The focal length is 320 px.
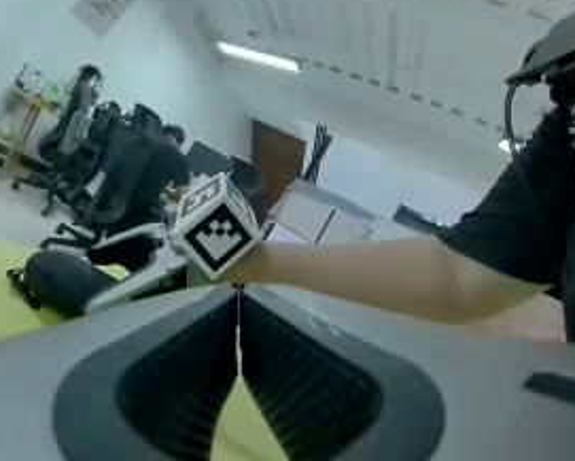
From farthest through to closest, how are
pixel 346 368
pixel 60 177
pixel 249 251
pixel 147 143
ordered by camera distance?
pixel 60 177
pixel 147 143
pixel 249 251
pixel 346 368

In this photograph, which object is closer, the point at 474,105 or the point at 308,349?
the point at 308,349

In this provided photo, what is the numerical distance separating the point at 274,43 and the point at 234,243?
4145 mm

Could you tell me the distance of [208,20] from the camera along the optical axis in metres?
3.733

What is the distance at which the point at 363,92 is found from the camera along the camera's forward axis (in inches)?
143.51

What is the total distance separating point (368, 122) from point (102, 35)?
3393mm

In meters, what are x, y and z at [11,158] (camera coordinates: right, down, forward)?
(-2.482, -0.488, 2.232)

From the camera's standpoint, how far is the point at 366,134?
4.000 meters

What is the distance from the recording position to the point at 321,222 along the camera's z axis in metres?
5.041

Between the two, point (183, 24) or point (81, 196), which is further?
point (183, 24)

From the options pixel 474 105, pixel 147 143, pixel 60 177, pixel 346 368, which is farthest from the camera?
pixel 474 105

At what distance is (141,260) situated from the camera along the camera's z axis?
1.233 ft

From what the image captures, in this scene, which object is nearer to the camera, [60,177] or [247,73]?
[60,177]

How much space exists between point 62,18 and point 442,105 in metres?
4.144

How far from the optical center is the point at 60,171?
229.0 centimetres

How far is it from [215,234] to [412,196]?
8.197 m

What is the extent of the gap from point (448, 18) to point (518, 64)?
2.670 ft

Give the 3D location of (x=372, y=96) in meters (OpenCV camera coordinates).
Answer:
(1.069, -1.546, 3.618)

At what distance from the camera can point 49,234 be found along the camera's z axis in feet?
6.928

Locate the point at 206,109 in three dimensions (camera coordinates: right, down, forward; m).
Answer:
(-1.268, -1.886, 4.714)

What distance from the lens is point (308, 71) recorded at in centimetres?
387.1

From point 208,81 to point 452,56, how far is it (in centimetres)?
348.1

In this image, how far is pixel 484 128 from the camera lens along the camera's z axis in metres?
3.218
